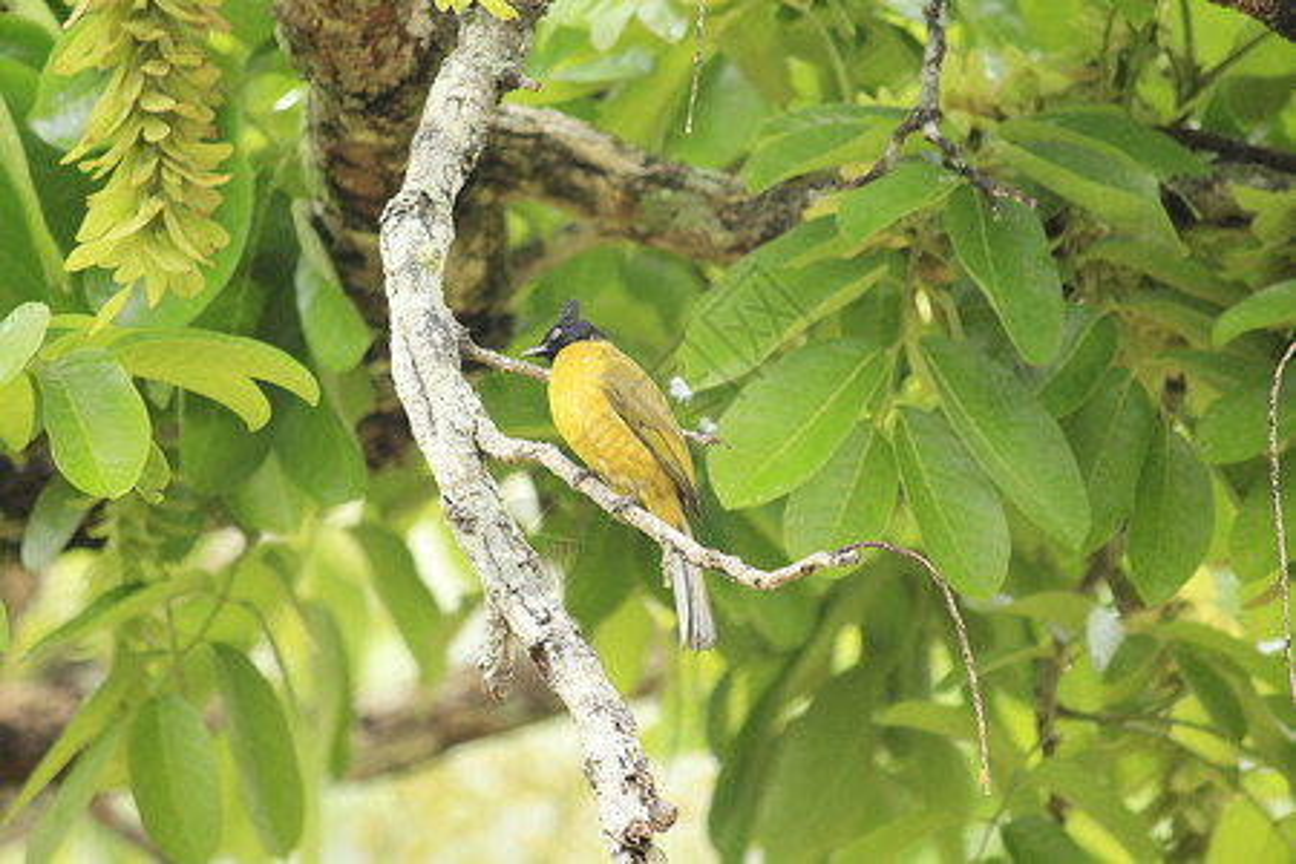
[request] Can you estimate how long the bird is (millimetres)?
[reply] ~169 mm
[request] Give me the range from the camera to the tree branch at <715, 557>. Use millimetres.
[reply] ~889 mm
